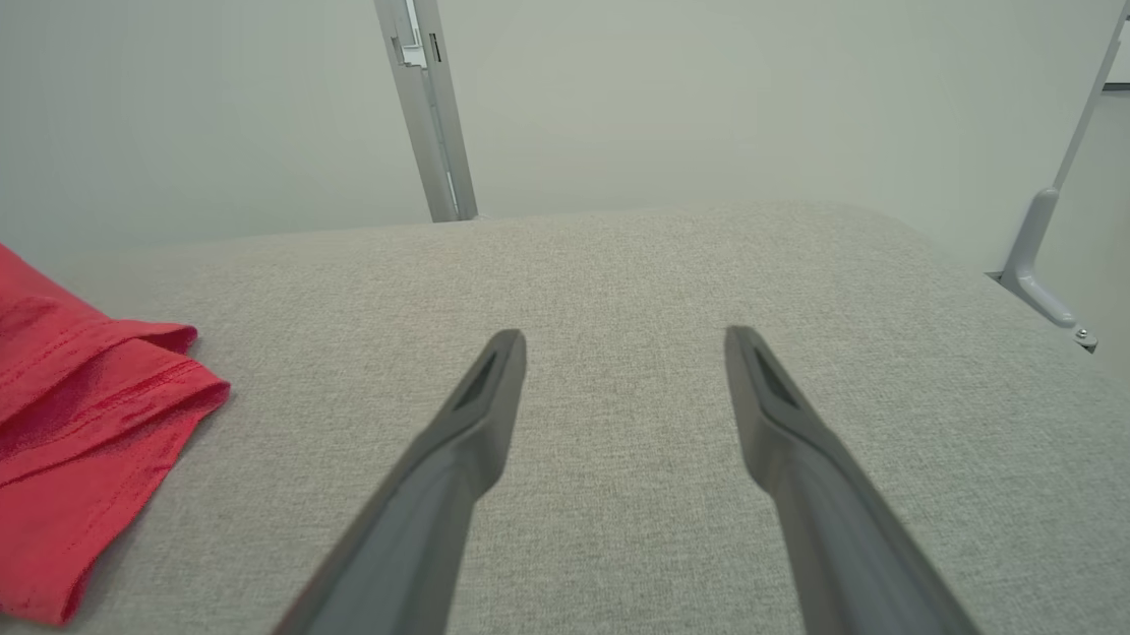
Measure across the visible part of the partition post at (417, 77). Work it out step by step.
Actual size ≈ 7.6 cm
Opposite edges: (394, 82), (449, 72)
Size in the image = √((449 - 394)² + (82 - 72)²) = 56 px
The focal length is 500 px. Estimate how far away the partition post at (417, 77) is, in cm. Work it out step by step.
Depth = focal length · actual size / size in the image = 500 · 7.6 / 56 = 67.9 cm
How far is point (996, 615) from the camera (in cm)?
17.3
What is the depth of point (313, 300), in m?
0.340
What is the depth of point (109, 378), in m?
0.242
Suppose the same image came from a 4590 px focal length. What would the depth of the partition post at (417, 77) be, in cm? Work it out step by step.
Depth = focal length · actual size / size in the image = 4590 · 7.6 / 56 = 622.9 cm
